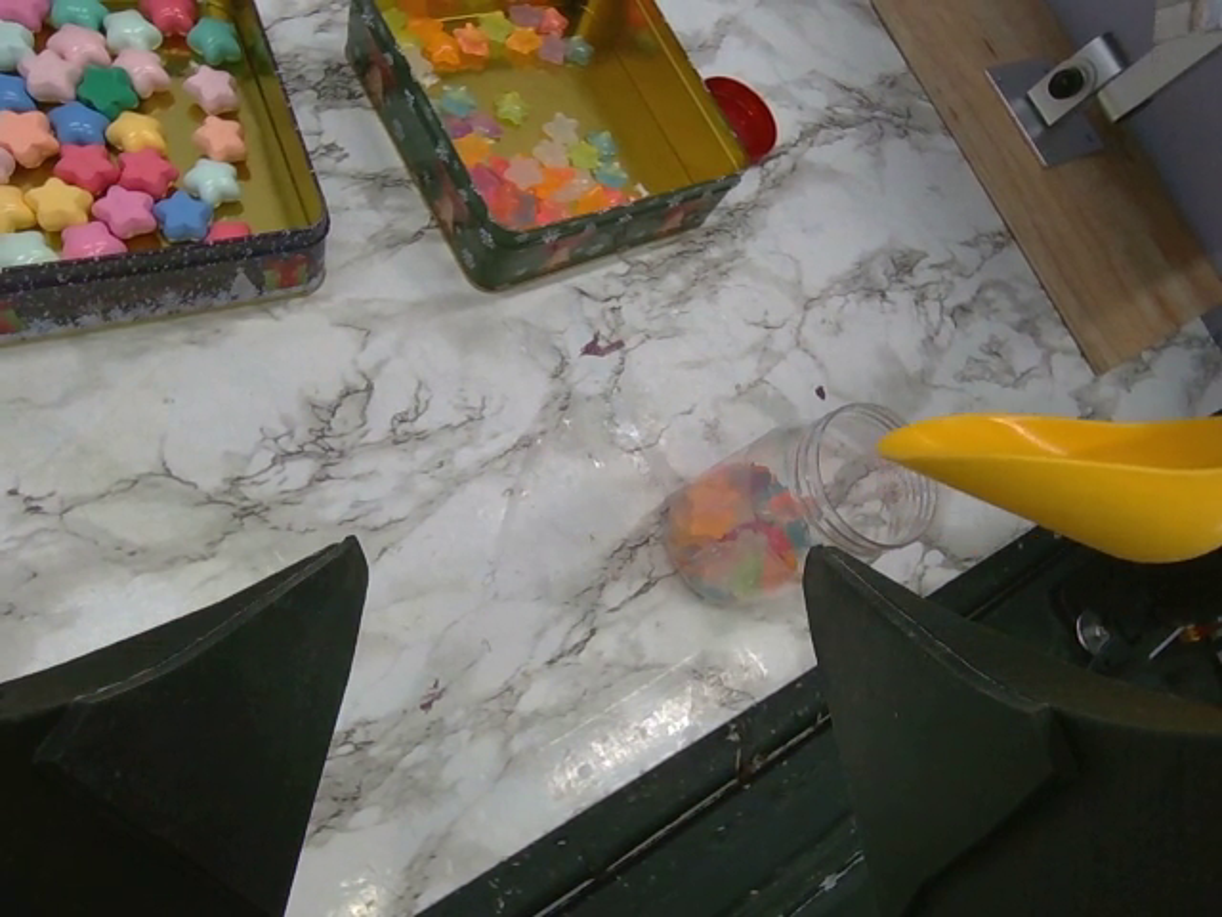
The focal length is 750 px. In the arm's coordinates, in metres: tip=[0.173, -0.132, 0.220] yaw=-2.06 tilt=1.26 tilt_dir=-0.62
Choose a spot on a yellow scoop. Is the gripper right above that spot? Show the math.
Yellow scoop: pixel (1131, 491)
Going straight down, the gripper lands at: (428, 666)
Offset right in the image ≈ 0.178 m
Offset up in the image ≈ 0.037 m
Image right, in the arm's axes = (cos(yaw), sin(yaw)) = (cos(-2.06), sin(-2.06)) = (-0.470, -0.883)
Image up, in the arm's axes = (-sin(yaw), cos(yaw)) = (0.883, -0.470)
Move = offset right × image right + offset up × image up = 0.178 × (-0.470, -0.883) + 0.037 × (0.883, -0.470) = (-0.051, -0.175) m
Target = tip + move = (0.173, -0.132) + (-0.051, -0.175) = (0.122, -0.307) m
Length of the move = √((-0.051)² + (-0.175)²) = 0.182 m
Lined up (within 0.02 m)? 0.182 ≥ 0.02, so no
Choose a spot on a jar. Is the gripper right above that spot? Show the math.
Jar: pixel (808, 486)
Going straight down, the gripper lands at: (428, 666)
Offset right in the image ≈ 0.123 m
Offset up in the image ≈ 0.060 m
Image right, in the arm's axes = (cos(yaw), sin(yaw)) = (cos(-2.06), sin(-2.06)) = (-0.470, -0.883)
Image up, in the arm's axes = (-sin(yaw), cos(yaw)) = (0.883, -0.470)
Move = offset right × image right + offset up × image up = 0.123 × (-0.470, -0.883) + 0.060 × (0.883, -0.470) = (-0.005, -0.137) m
Target = tip + move = (0.173, -0.132) + (-0.005, -0.137) = (0.168, -0.269) m
Length of the move = √((-0.005)² + (-0.137)²) = 0.137 m
Lined up (within 0.02 m)? 0.137 ≥ 0.02, so no
